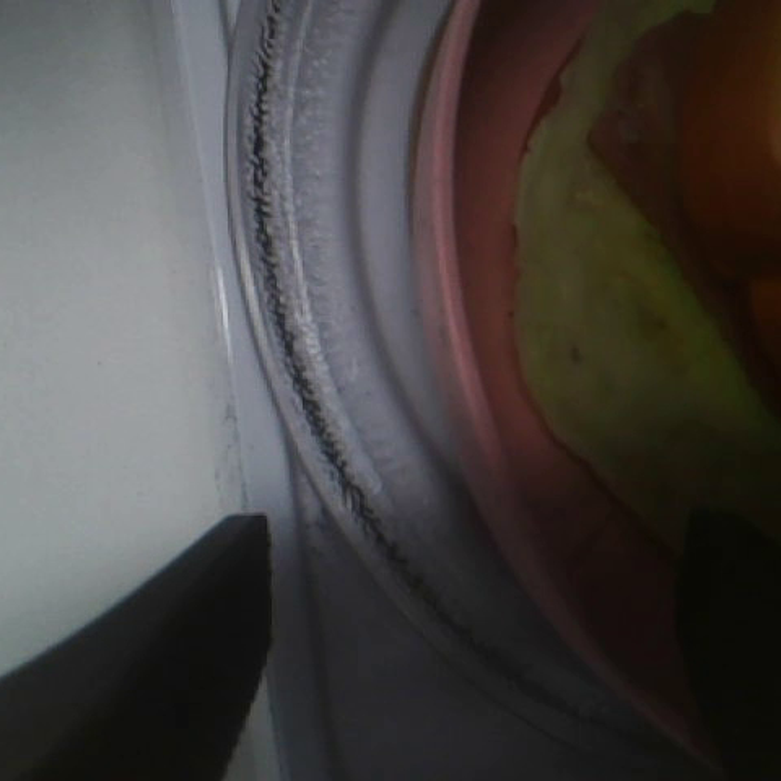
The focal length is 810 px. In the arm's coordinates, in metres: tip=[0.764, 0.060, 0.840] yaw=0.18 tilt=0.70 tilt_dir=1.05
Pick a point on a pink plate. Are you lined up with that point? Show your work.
Pink plate: at (475, 423)
Where the gripper would land if it went straight down: (390, 554)
Offset right in the image: about -0.001 m
Offset up in the image: about 0.022 m
Image right, in the arm's axes = (cos(yaw), sin(yaw)) = (cos(0.18), sin(0.18)) = (0.984, 0.179)
Image up, in the arm's axes = (-sin(yaw), cos(yaw)) = (-0.179, 0.984)
Move = offset right * image right + offset up * image up = -0.001 * (0.984, 0.179) + 0.022 * (-0.179, 0.984) = (-0.005, 0.021) m
Goal = tip + move = (0.764, 0.060) + (-0.005, 0.021) = (0.759, 0.081) m
Distance to move = sqrt((-0.005)^2 + 0.021^2) = 0.022 m
Lined up (within 0.02 m)? 0.022 >= 0.02, so no
